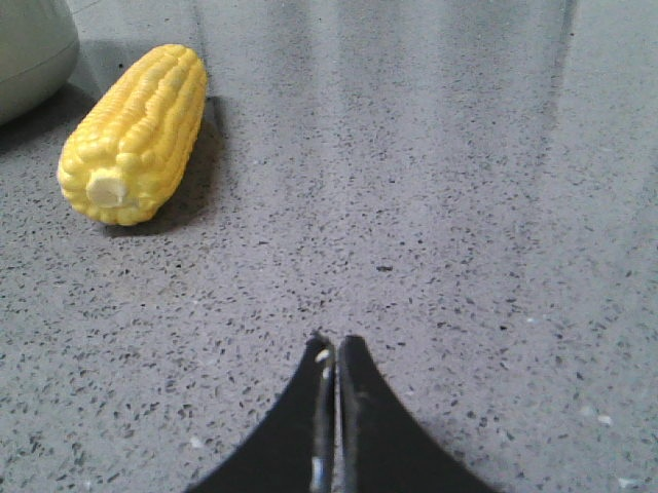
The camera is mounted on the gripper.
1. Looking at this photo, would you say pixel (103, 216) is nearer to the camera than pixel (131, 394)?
no
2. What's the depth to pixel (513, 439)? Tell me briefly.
Somewhere near 5.6 in.
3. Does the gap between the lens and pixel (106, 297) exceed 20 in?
no
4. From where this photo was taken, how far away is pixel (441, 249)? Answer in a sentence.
It's 8.2 in away.
